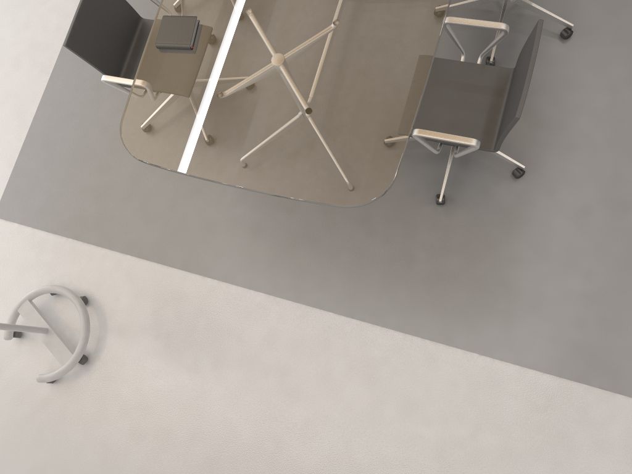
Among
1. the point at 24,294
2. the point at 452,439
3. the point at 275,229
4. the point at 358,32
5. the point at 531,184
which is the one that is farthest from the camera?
the point at 24,294

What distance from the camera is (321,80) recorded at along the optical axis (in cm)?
237

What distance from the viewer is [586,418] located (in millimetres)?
2487

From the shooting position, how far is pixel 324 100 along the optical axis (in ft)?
7.69

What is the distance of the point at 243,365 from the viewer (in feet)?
9.52

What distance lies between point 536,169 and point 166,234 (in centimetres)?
206

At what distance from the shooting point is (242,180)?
2.34 meters

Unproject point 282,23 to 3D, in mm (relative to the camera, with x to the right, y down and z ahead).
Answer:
(-150, -966, 2478)

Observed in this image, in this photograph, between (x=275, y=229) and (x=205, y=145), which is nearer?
(x=205, y=145)

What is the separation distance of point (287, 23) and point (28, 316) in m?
2.19

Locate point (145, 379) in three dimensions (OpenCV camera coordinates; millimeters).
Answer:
(-936, 784, 3003)

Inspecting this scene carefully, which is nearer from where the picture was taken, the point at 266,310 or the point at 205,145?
the point at 205,145

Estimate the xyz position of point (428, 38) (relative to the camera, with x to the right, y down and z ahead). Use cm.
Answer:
(47, -83, 230)

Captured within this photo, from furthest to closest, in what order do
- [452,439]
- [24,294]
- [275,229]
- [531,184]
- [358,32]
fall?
[24,294] > [275,229] > [531,184] > [452,439] > [358,32]

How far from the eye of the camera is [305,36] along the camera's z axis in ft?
8.00

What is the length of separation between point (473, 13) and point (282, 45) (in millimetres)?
1263

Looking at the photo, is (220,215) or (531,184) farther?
(220,215)

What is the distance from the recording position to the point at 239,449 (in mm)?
2803

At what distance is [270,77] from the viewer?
7.97ft

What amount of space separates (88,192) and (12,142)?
0.72 meters

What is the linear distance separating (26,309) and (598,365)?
9.99ft

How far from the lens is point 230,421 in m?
2.85

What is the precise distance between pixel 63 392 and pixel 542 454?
2.53 m
